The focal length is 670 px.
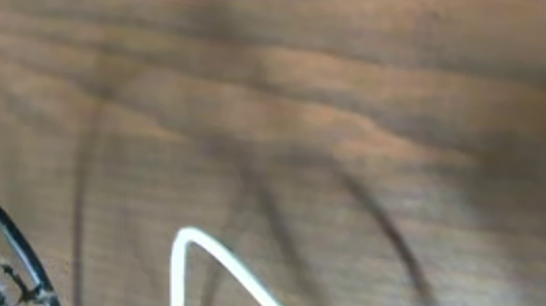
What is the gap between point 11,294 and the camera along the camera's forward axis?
26.4 cm

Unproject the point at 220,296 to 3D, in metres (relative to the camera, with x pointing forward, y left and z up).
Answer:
(0.206, 0.015, -0.042)

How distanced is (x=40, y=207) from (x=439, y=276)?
0.535 feet

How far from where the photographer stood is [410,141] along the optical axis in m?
0.179

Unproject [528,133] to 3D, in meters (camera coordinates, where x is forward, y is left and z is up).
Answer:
(0.160, -0.063, 0.005)

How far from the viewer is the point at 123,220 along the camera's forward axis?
237 mm

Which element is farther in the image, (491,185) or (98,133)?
(98,133)

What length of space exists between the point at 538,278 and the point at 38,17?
0.234 metres

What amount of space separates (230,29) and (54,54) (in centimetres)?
9.4

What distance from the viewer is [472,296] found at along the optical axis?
16.1 centimetres

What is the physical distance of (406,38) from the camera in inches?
7.30

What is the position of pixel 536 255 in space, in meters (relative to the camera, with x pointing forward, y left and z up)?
(0.154, -0.062, -0.024)

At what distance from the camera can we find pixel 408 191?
176 millimetres

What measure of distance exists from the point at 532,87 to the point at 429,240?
0.046 metres

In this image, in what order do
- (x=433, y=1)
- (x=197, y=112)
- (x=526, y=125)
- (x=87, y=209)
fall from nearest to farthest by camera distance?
(x=526, y=125) < (x=433, y=1) < (x=197, y=112) < (x=87, y=209)

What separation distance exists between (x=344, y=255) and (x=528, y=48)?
7.3 centimetres

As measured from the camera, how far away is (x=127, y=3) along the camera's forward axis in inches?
10.34

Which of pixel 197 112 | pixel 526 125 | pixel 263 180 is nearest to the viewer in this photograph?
pixel 526 125

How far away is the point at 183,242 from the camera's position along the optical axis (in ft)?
0.718

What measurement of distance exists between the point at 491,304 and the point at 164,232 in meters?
0.110

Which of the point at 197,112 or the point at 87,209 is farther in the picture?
the point at 87,209

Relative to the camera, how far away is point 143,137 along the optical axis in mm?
241

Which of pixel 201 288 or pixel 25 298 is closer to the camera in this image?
pixel 201 288
